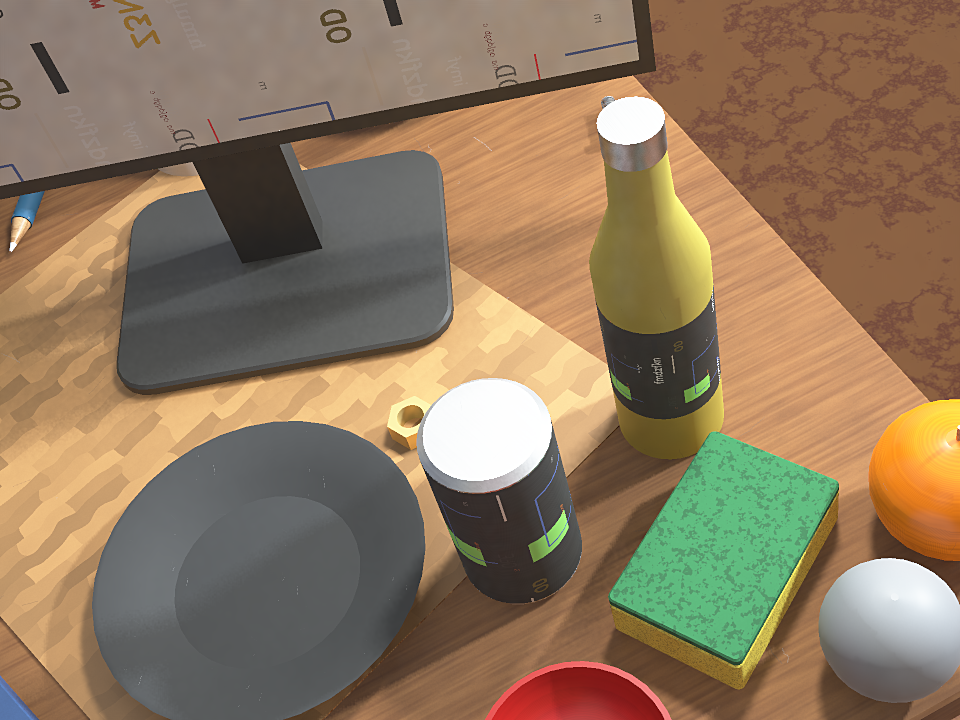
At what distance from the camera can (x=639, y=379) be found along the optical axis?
0.717 m

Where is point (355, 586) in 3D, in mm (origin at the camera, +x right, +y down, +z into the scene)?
(-68, 124, 756)

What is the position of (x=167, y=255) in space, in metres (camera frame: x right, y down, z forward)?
(-0.211, -0.071, 0.931)

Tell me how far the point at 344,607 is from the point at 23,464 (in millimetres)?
247

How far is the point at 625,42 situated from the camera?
0.779 m

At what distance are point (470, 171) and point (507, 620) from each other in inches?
13.37

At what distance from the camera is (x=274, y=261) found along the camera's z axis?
90.9cm

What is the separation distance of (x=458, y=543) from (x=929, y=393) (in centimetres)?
118.9

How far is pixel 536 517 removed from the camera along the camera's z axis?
2.204 ft

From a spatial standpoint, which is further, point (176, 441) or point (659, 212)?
point (176, 441)

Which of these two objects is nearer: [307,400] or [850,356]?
[850,356]

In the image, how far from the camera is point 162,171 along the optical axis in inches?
39.30

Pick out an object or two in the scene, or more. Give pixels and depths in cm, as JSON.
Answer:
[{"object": "nut", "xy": [403, 416], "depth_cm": 81.7}, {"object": "monitor", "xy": [237, 132], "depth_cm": 81.0}]

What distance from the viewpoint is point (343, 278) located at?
88.8 centimetres

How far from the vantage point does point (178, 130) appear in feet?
2.642

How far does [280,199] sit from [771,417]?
13.09 inches

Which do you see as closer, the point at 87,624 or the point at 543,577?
the point at 543,577

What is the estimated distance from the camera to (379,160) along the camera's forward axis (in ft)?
3.111
